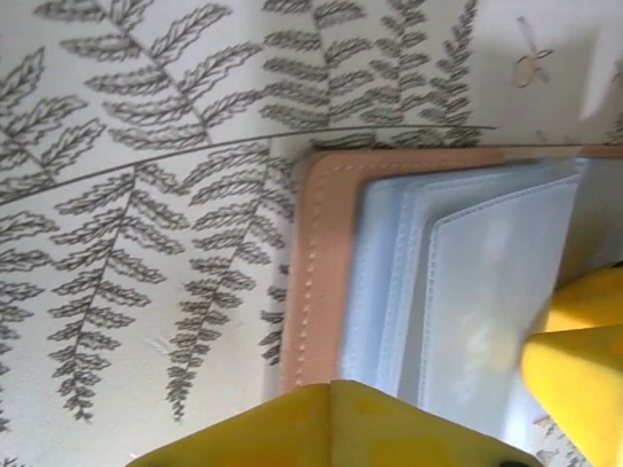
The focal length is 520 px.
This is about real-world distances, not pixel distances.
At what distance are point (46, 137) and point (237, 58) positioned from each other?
1.26 inches

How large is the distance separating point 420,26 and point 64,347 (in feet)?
0.295

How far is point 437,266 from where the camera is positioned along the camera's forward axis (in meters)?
0.118

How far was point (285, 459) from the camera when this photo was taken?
0.232ft

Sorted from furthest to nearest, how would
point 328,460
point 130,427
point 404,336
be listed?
point 404,336 → point 130,427 → point 328,460

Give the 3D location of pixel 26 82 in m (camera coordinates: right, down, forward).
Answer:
(-0.039, -0.020, 0.070)

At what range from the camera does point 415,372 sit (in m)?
0.126

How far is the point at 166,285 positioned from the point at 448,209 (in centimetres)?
6.3

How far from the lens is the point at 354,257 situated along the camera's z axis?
4.39 inches

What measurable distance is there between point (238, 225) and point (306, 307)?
0.024m

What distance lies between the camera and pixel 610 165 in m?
0.164

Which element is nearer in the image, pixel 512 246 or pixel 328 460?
pixel 328 460

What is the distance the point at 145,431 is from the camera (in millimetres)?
100

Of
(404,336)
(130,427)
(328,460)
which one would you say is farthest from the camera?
(404,336)

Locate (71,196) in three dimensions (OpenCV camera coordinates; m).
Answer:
(-0.036, -0.006, 0.078)

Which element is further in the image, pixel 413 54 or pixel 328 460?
pixel 413 54

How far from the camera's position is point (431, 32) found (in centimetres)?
10.8

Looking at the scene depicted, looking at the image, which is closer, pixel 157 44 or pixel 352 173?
pixel 157 44

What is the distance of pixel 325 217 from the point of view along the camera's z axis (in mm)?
104

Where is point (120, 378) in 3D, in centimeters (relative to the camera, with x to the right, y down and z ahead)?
(-3.4, 2.6, 9.3)

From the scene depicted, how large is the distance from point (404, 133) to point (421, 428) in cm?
6.4

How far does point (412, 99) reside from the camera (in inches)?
4.38

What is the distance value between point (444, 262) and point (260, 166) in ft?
0.165
